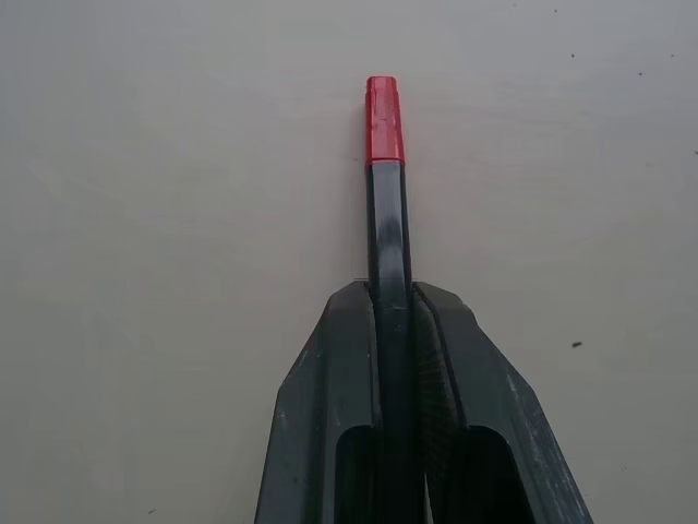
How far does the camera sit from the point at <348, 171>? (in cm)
11.7 centimetres.
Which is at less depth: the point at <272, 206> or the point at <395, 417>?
The point at <395, 417>.
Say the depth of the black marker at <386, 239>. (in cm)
9.7 centimetres.
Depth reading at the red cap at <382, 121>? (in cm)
11.0 centimetres.
